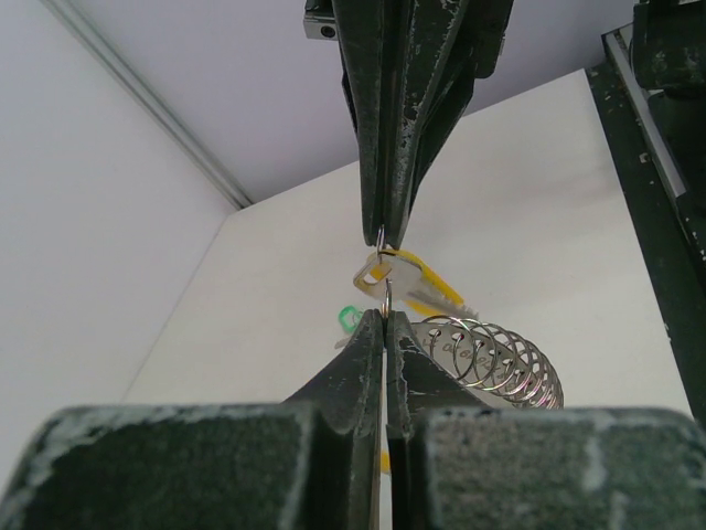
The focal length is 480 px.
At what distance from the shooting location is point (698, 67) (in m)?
0.339

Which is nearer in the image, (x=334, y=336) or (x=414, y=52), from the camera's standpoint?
(x=414, y=52)

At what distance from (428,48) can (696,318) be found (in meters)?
0.328

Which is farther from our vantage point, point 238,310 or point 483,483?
point 238,310

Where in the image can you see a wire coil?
(494, 359)

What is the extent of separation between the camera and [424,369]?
0.311ft

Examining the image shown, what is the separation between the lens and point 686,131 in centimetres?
40.1

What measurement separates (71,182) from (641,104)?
2.534 feet

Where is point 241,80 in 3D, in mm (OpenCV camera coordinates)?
(-188, -314, 825)

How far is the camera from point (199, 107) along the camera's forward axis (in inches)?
34.67

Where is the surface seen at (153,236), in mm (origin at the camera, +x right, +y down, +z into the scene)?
(-331, -47, 824)

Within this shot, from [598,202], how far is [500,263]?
0.375ft

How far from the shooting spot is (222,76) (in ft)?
2.717

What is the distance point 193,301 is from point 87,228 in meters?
0.188

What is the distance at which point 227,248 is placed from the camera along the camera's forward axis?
0.869 m

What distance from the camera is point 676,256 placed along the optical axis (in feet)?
1.250

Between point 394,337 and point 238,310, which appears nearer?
point 394,337

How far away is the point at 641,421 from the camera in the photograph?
0.104ft
